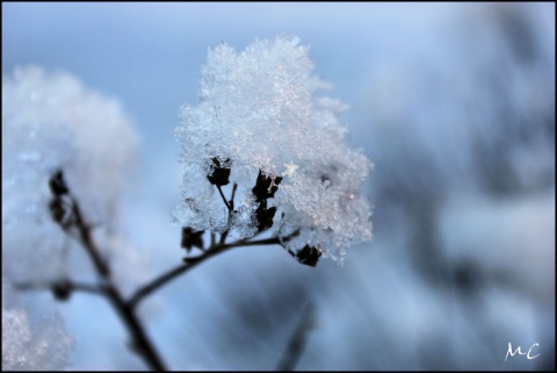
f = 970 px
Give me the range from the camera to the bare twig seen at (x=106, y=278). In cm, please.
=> Maybe 13.0 cm.
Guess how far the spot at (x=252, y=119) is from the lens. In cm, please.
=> Looks like 9.3 cm.
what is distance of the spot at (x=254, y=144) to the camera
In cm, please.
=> The camera is 9.2 cm from the spot at (x=254, y=144).
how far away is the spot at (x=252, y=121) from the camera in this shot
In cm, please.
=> Looks like 9.3 cm.
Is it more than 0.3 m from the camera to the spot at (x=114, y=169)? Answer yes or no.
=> No.
